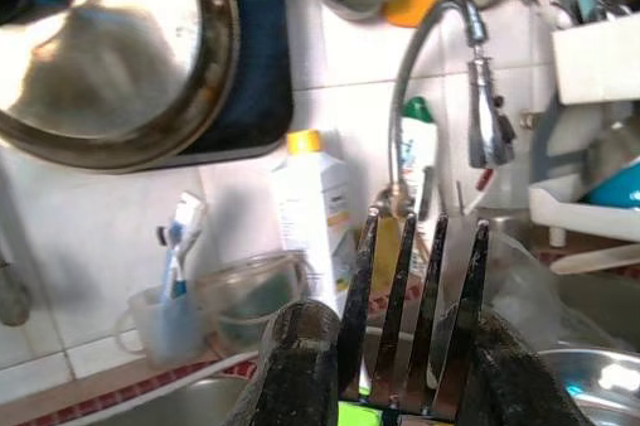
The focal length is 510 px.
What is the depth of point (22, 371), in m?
0.528
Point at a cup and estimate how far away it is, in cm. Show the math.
Position in the image: (166, 324)
Endpoints: (148, 289), (167, 367)
Span in pixels = sqrt((167 - 148)^2 + (367 - 289)^2) = 80 px
Actual span: about 8.9 cm
Distance from the camera = focal length * actual span / span in pixels = 510 * 8.9 / 80 = 56.7 cm
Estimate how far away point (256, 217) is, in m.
0.630
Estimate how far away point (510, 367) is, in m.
0.075
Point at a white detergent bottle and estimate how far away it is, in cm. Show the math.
Position in the image: (313, 182)
Endpoints: (280, 225), (349, 220)
Span in pixels = sqrt((349 - 280)^2 + (225 - 220)^2) = 69 px
Actual span: about 8.2 cm
Distance from the camera = focal length * actual span / span in pixels = 510 * 8.2 / 69 = 60.6 cm
